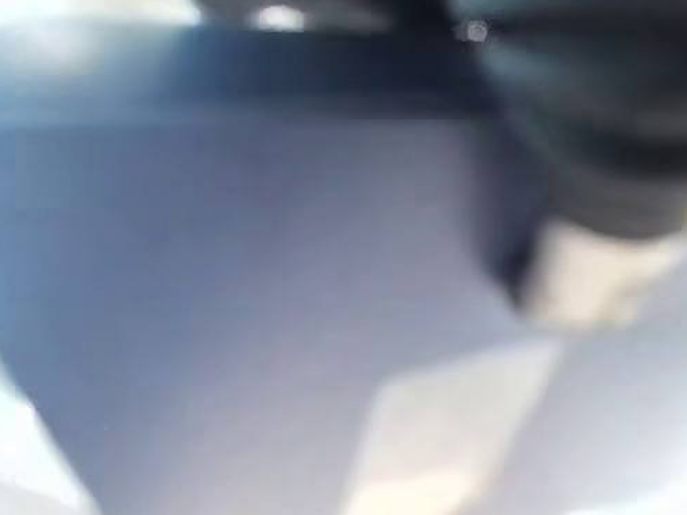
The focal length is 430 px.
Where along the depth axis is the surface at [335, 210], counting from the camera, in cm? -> Close to 7.7 cm.
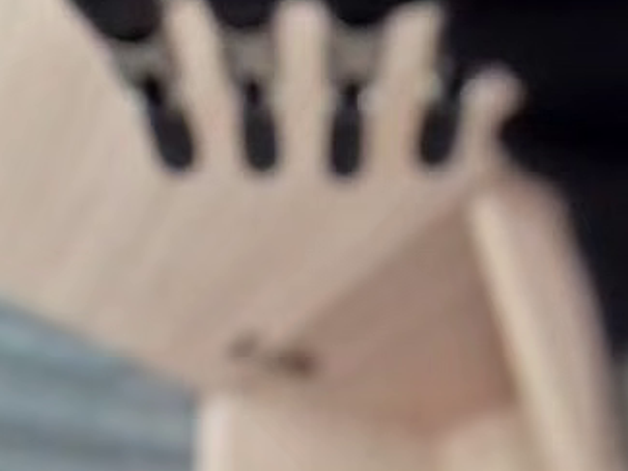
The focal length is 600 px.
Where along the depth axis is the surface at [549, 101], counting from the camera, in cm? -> Close to 6.6 cm.
